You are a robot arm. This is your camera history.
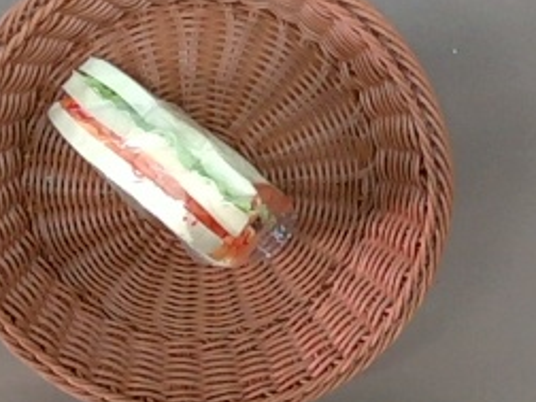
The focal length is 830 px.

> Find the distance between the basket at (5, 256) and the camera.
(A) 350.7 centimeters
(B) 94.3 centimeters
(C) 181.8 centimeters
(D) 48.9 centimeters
D
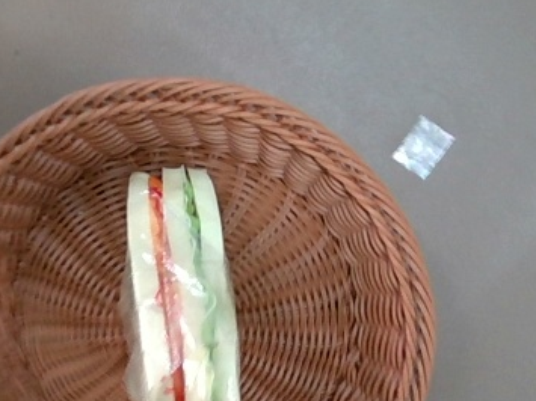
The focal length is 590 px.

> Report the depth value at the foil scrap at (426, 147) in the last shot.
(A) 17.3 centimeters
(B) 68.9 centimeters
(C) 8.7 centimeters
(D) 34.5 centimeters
D
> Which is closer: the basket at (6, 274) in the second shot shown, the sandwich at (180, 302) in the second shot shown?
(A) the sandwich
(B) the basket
A
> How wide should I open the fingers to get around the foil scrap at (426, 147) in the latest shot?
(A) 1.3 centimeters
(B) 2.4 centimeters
B
